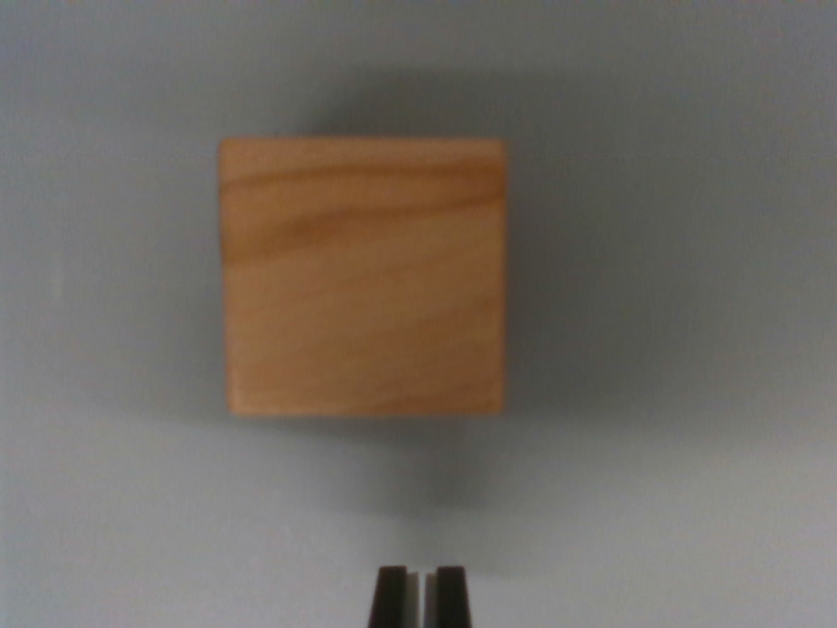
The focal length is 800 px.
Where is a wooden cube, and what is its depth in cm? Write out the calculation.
Location: (364, 242)
Edge pixels: (224, 276), (504, 276)
Size in the image = 504 − 224 = 280 px
Actual size ≈ 4.4 cm
Distance from the camera = focal length × actual size ÷ size in the image = 800 × 4.4 ÷ 280 = 12.6 cm
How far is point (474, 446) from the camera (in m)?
0.17
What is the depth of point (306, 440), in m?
0.17
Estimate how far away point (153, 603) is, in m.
0.17
